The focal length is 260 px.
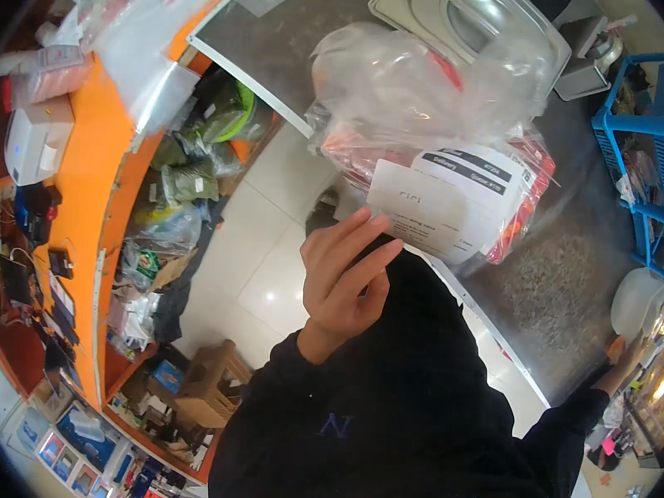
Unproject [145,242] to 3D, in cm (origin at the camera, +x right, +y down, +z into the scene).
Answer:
(-71.6, -2.3, 79.5)

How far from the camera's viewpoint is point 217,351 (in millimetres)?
1428

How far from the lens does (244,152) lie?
920mm

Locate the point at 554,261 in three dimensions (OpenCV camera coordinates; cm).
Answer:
(36.1, 2.1, 29.9)

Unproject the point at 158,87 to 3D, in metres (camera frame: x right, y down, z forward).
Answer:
(-0.271, -0.248, 0.269)

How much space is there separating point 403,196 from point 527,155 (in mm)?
115

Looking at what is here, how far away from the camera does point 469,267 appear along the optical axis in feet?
1.03

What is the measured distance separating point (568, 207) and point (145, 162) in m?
0.73

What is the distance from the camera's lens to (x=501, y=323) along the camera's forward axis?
343 mm

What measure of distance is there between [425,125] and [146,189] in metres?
1.11

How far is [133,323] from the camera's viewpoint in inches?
42.06

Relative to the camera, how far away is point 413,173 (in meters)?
0.16

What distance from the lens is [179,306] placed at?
4.334 feet

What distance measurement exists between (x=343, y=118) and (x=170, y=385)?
1.80 m

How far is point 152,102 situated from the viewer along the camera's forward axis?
28.0cm

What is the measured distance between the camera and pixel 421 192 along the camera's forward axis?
0.548 ft
